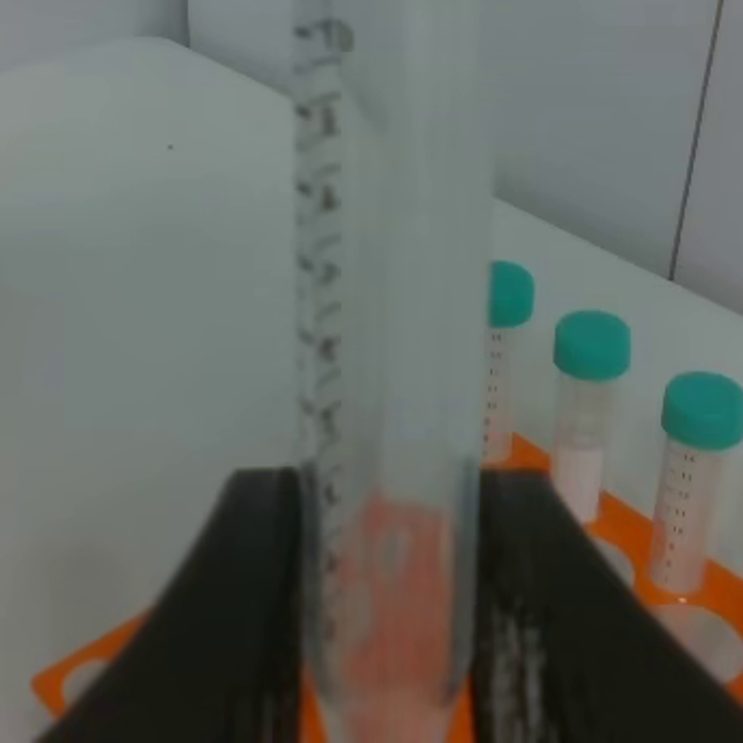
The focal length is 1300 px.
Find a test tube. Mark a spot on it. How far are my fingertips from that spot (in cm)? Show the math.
Where the fingertips would meet: at (387, 568), depth ~ 12.0 cm
Test tube: at (592, 338), depth ~ 36.4 cm
Forward = object depth - fingertip depth = 36.4 - 12.0 = 24.4 cm
Right of the fingertips ~ 6.7 cm
Down from the fingertips ~ -0.2 cm
Total distance = sqrt(forward**2 + right**2 + down**2) = sqrt(24.4**2 + 6.7**2 + (-0.2)**2) = 25.3 cm
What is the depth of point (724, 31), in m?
0.543
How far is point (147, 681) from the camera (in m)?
0.080
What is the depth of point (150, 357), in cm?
53.9
